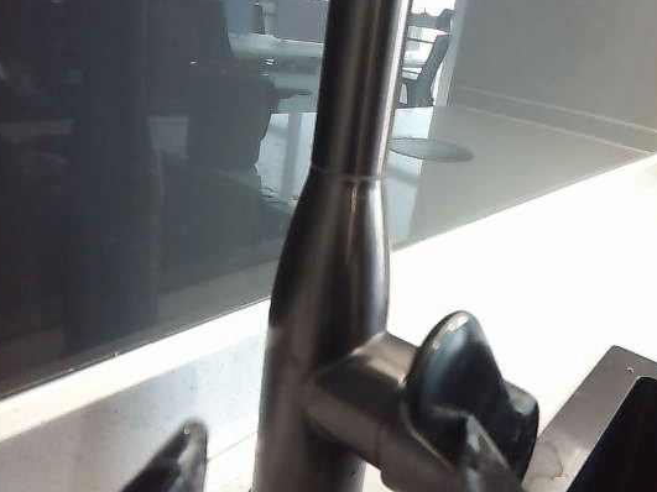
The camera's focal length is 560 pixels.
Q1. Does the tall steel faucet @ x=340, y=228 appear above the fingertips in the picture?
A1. Yes.

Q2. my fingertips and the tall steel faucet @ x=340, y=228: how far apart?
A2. The tall steel faucet @ x=340, y=228 is 0.08 m away.

